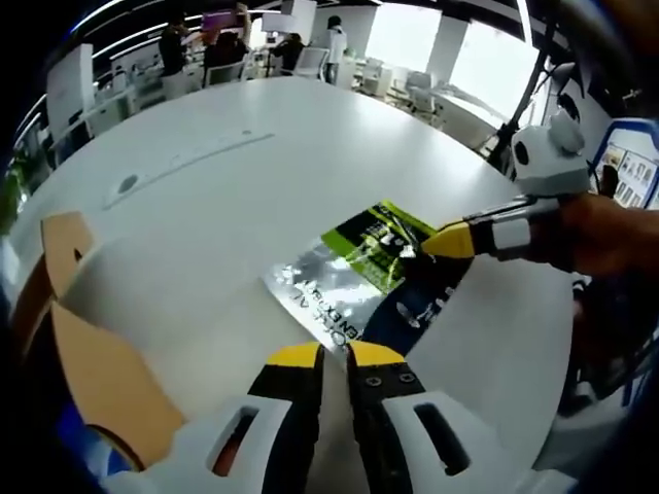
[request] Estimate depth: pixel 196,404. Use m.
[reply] 0.089
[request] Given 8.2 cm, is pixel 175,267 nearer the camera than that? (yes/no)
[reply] No
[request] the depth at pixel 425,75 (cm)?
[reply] 272.0
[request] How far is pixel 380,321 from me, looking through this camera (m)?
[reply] 0.146
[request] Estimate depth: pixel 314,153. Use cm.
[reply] 27.9
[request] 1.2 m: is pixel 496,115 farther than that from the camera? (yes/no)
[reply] Yes
